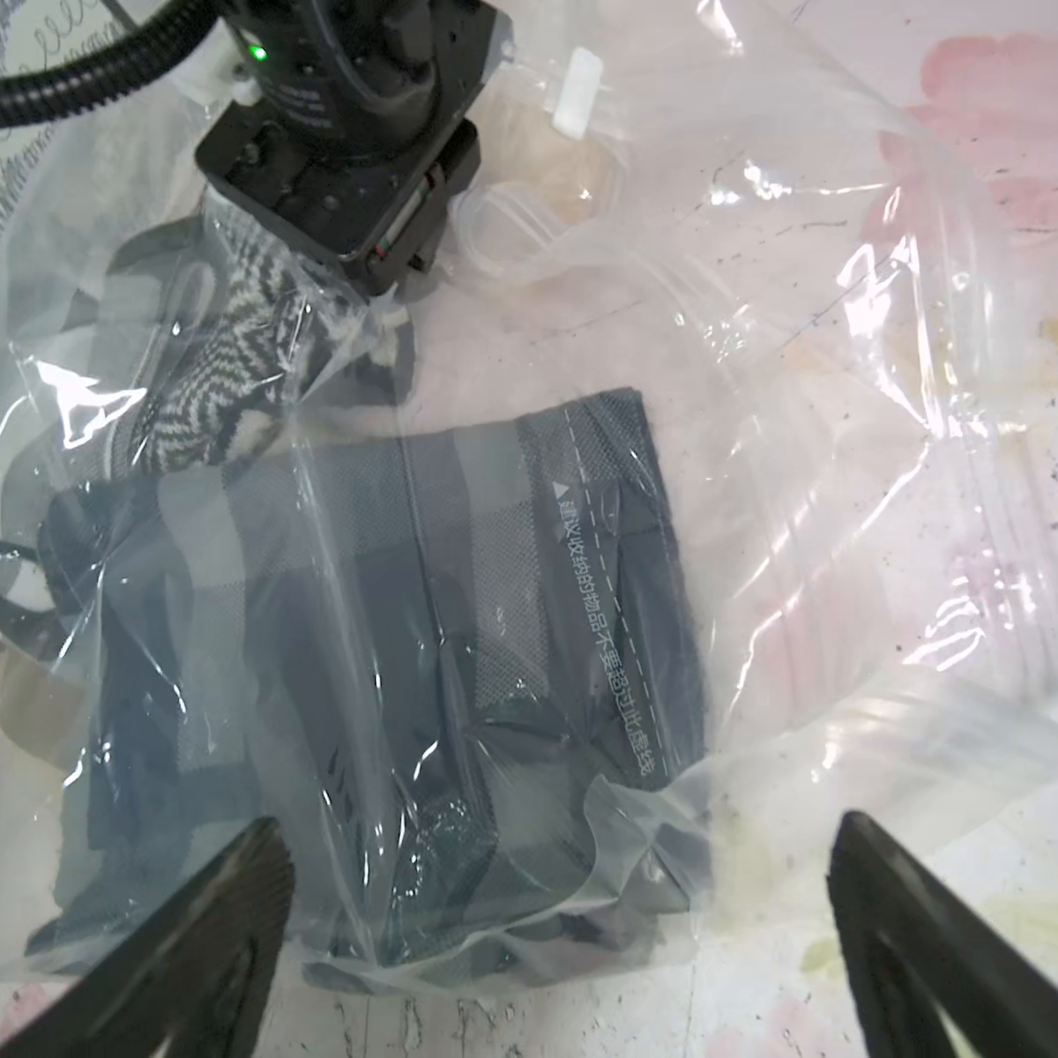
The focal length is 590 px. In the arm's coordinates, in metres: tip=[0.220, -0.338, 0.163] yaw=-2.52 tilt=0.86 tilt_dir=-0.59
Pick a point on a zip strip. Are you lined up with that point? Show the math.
Zip strip: pixel (957, 367)
Going straight down, the gripper lands at: (708, 776)
Offset right in the picture ≈ 0.106 m
Offset up in the picture ≈ 0.139 m
Picture right, in the arm's axes = (cos(yaw), sin(yaw)) = (cos(-2.52), sin(-2.52)) = (-0.813, -0.582)
Picture up, in the arm's axes = (-sin(yaw), cos(yaw)) = (0.582, -0.813)
Move = offset right × picture right + offset up × picture up = 0.106 × (-0.813, -0.582) + 0.139 × (0.582, -0.813) = (-0.005, -0.175) m
New position = tip + move = (0.220, -0.338) + (-0.005, -0.175) = (0.215, -0.513) m
Distance to move = √((-0.005)² + (-0.175)²) = 0.175 m
Lined up (within 0.02 m)? 0.175 ≥ 0.02, so no
